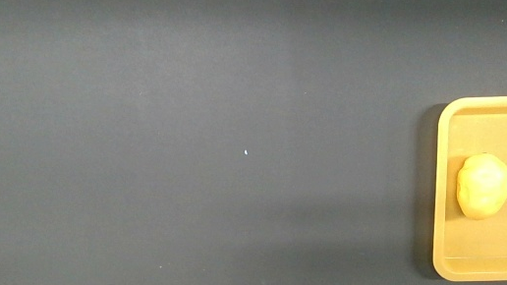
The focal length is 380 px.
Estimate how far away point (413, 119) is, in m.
0.54
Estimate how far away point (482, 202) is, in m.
0.52
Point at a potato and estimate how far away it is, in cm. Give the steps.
Position in the image: (483, 185)
Edge pixels: (483, 153), (483, 218)
Span in pixels = 218 - 153 = 65 px
Physical span ≈ 9.2 cm
Depth = focal length × physical span / span in pixels = 380 × 9.2 / 65 = 53.8 cm
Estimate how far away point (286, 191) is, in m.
0.56
